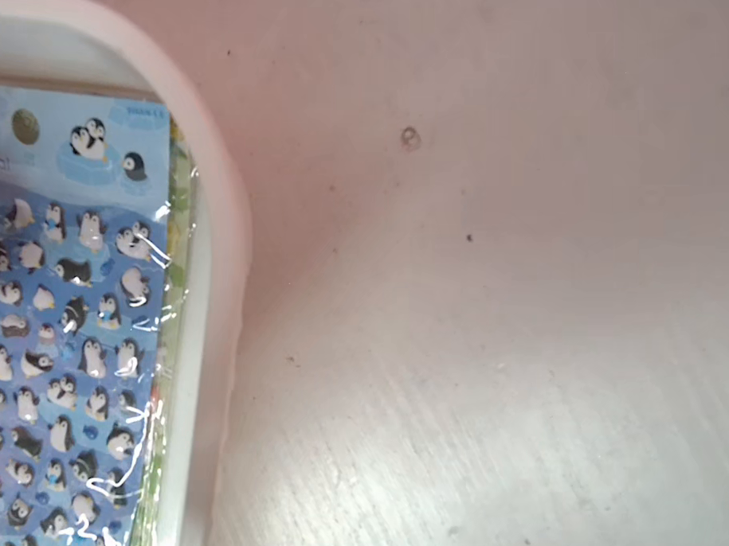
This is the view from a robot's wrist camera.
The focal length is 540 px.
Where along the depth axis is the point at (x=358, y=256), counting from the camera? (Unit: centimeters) 16.5 centimetres
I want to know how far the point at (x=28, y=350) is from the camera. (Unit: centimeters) 15.9 centimetres
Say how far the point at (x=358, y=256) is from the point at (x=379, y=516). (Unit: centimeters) 7.4 centimetres
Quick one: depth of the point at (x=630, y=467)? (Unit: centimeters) 16.9 centimetres
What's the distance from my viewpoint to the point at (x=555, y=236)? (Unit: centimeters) 16.4 centimetres
